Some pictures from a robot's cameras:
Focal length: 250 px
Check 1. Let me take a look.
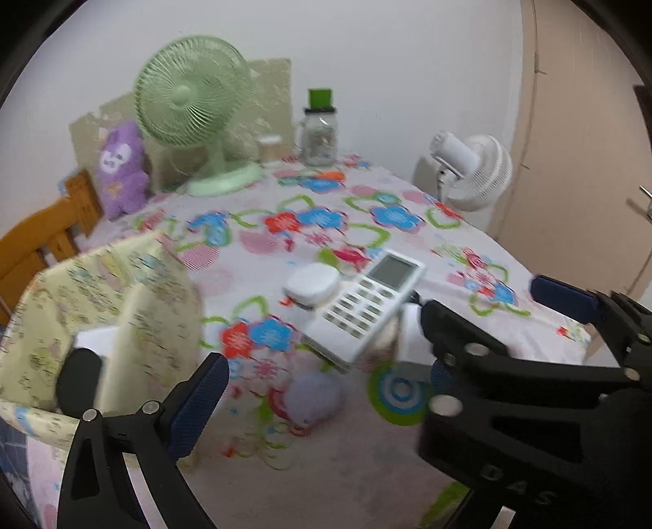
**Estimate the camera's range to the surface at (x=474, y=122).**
Estimated at 735 mm.

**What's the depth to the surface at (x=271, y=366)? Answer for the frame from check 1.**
It's about 188 mm away.

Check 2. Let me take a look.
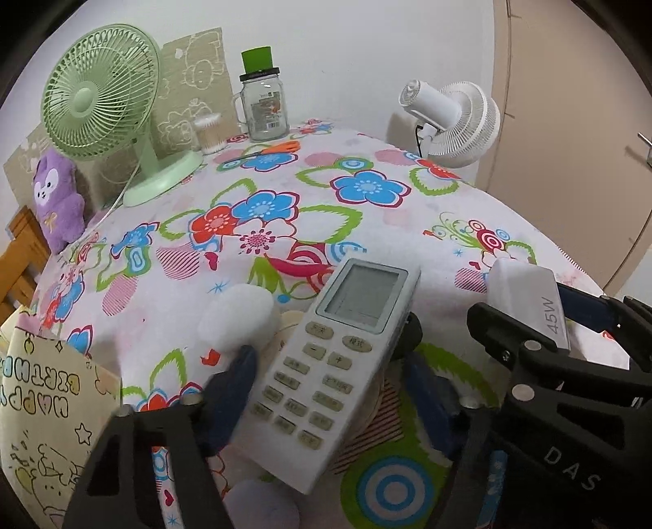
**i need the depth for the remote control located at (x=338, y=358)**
101 mm from the camera.

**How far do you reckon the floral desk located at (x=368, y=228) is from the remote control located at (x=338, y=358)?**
approx 134 mm

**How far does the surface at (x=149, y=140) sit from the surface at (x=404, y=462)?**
522 mm or so.

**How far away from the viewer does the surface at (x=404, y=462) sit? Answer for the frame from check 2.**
I'd estimate 97 mm.

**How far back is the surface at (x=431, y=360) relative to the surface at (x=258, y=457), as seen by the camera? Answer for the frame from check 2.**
The surface at (x=431, y=360) is 50 mm farther back.

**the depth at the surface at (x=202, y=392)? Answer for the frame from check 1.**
Somewhere near 82 mm.

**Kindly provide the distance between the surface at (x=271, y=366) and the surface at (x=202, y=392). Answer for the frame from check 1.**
Best guess: 108 mm.

